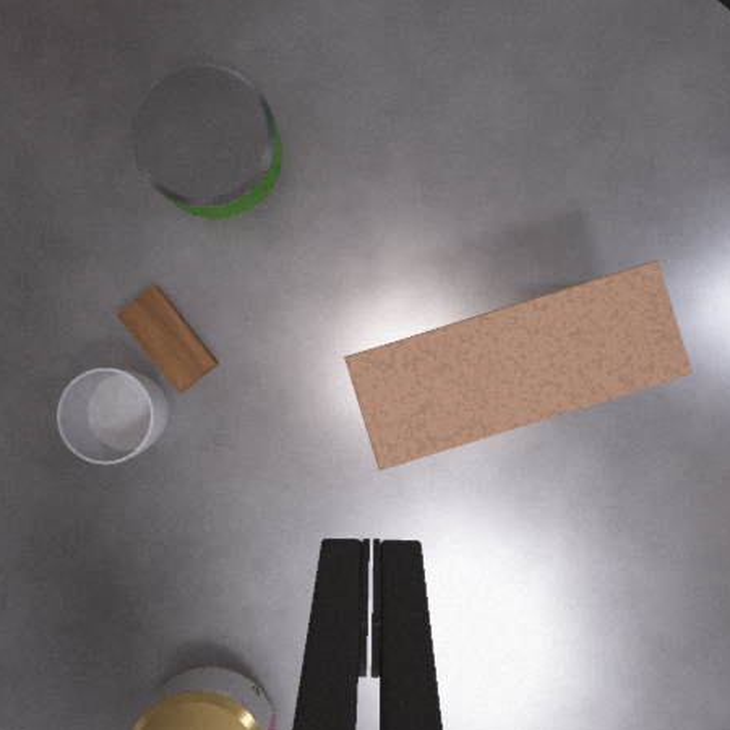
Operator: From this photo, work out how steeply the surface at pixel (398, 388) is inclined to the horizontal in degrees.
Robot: 0
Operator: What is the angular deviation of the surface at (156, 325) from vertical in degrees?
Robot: 90
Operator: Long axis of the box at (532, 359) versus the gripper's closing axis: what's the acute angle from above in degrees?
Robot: 18
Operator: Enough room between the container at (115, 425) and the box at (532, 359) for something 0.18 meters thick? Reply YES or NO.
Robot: NO
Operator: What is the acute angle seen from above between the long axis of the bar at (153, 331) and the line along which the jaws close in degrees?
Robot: 51
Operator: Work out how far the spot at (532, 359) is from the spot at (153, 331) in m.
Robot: 0.23
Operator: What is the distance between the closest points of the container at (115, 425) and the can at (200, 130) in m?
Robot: 0.10
